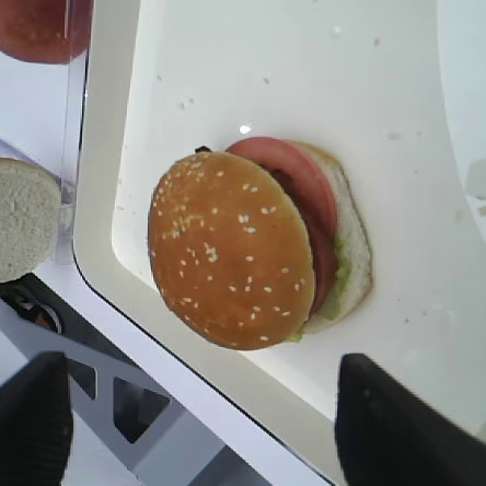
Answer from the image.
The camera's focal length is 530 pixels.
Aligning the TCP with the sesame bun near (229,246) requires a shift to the right.
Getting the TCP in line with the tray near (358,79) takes 6 centimeters to the right and 6 centimeters up.
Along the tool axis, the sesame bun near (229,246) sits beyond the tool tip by 9 centimeters.
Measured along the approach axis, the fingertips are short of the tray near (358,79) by 13 centimeters.
